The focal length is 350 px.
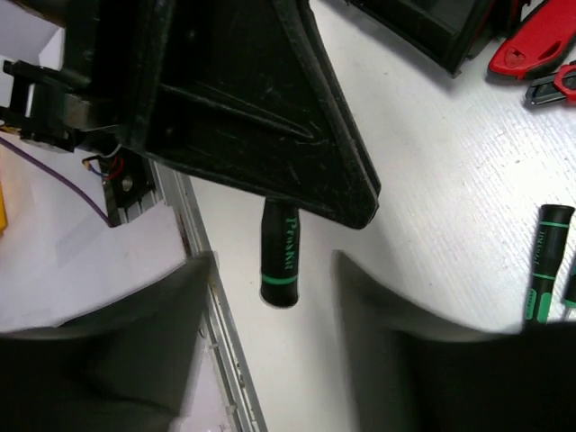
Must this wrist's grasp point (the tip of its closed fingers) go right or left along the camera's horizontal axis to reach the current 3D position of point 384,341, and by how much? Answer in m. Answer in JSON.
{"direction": "right", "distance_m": 0.025}

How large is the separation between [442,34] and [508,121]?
0.267ft

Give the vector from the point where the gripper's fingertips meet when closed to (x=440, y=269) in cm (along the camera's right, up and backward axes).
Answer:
(12.5, -2.1, -12.4)

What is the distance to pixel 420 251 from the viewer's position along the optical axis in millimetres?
282

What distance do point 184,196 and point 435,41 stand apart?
0.31 metres

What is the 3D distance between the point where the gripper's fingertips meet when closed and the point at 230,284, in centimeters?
23.9

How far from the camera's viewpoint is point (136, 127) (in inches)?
4.33

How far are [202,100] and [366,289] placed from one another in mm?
76

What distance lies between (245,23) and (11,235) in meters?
0.75

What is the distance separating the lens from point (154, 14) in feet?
0.32

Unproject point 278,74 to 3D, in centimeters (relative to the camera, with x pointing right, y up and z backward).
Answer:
(-0.3, 4.5, -10.8)

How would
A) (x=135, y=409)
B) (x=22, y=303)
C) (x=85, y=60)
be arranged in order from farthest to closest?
(x=22, y=303) → (x=85, y=60) → (x=135, y=409)

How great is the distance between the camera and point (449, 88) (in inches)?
11.19

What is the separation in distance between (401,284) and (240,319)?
169 millimetres

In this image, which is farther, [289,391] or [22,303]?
[22,303]

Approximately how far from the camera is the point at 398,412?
69 mm

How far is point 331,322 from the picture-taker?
314mm

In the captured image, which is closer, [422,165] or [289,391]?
[422,165]

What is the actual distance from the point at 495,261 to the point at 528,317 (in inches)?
1.66

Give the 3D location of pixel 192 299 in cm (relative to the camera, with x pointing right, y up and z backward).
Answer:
(-3.1, -2.5, -11.3)

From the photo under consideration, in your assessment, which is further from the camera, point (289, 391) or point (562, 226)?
point (289, 391)

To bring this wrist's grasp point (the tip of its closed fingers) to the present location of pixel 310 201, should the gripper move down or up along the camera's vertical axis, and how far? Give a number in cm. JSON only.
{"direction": "up", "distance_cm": 2.4}

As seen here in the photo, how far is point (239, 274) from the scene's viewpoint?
1.217ft

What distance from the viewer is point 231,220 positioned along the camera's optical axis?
38.5 centimetres

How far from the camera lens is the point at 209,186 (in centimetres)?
40.7

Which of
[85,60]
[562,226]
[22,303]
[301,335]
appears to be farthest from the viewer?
[22,303]

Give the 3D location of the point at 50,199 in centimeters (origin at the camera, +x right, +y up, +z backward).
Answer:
(-39.9, 3.7, -58.6)
